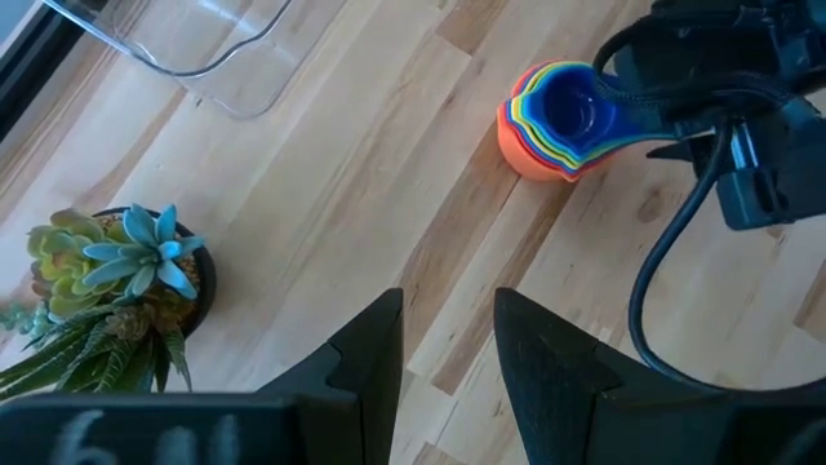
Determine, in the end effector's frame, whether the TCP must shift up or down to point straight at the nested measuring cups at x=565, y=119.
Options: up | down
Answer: up
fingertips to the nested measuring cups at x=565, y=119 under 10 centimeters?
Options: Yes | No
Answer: No
